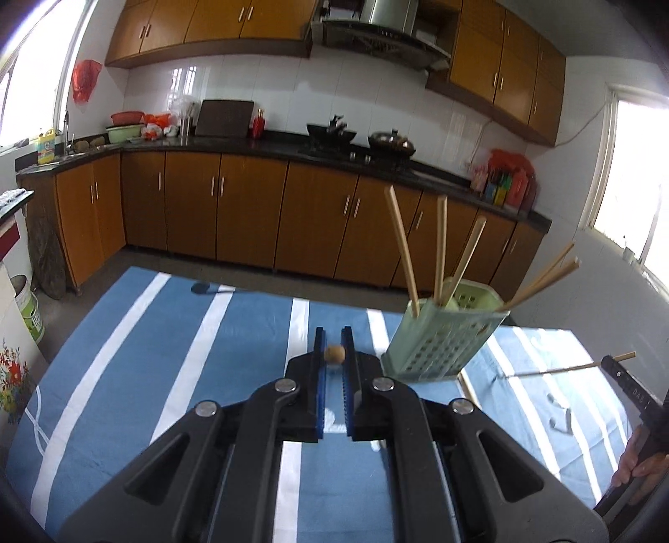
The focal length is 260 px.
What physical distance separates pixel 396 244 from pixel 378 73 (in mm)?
1253

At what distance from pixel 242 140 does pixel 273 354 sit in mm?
1561

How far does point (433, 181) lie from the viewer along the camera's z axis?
5.139 ft

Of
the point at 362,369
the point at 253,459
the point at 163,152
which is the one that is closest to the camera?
the point at 253,459

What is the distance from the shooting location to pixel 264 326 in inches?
14.22

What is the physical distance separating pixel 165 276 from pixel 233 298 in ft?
0.473

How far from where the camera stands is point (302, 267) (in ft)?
5.082

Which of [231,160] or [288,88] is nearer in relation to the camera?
[231,160]

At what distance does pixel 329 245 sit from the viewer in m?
1.479

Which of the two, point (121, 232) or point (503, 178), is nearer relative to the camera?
point (121, 232)

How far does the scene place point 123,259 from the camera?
1290 mm

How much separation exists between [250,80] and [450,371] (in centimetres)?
199.7

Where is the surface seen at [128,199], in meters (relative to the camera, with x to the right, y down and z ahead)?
(-1.330, -0.470, 1.217)

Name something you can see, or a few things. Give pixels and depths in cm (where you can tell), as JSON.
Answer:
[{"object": "wall tiles", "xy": [292, 100], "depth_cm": 148.9}, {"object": "windows", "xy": [635, 167]}]

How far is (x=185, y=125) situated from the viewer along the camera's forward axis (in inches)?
55.81

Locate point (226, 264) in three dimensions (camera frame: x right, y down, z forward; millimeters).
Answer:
(-695, -51, 1564)

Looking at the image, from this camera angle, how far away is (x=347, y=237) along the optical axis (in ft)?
4.774

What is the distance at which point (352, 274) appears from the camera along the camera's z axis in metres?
1.593
